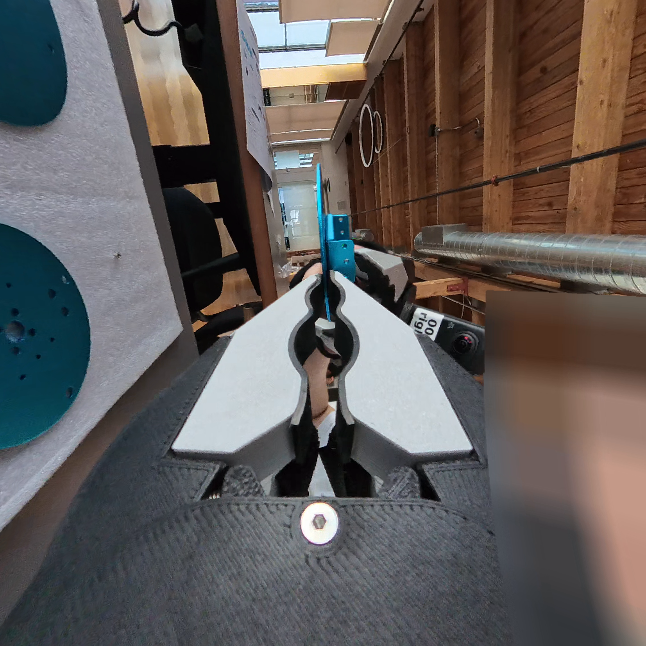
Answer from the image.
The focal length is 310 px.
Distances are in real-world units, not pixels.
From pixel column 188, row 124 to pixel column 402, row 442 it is 350 centimetres.
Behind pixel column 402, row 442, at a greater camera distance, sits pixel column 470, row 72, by 389 centimetres.
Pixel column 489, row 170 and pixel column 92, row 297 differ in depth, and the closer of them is pixel column 92, row 297.
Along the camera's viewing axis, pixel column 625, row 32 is 210 centimetres out.
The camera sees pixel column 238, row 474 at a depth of 6 centimetres.
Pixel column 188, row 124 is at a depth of 278 centimetres.
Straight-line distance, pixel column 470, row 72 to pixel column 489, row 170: 167 centimetres.
